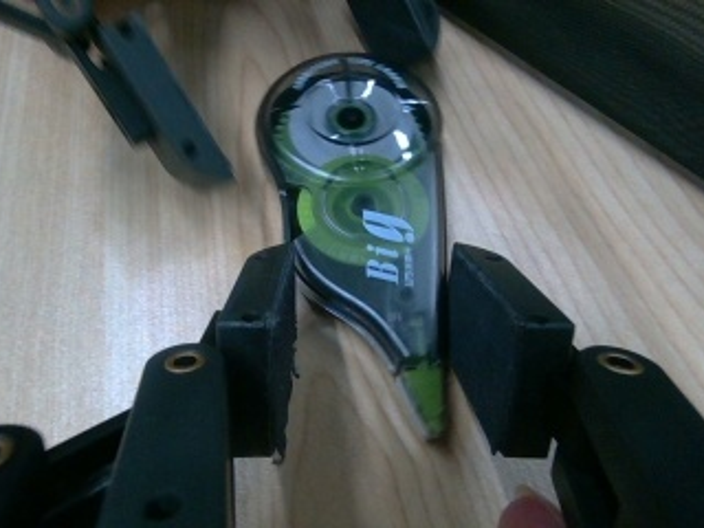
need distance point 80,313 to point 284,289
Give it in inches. About 2.4in, straight-line.
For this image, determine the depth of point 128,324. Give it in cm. I'd estimate 10.8cm.
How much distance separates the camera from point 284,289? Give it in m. 0.079m or so.
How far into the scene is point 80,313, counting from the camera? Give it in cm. It's about 10.8cm away.
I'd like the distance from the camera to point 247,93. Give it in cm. It's roughly 14.7cm from the lens.
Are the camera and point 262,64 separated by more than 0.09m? yes
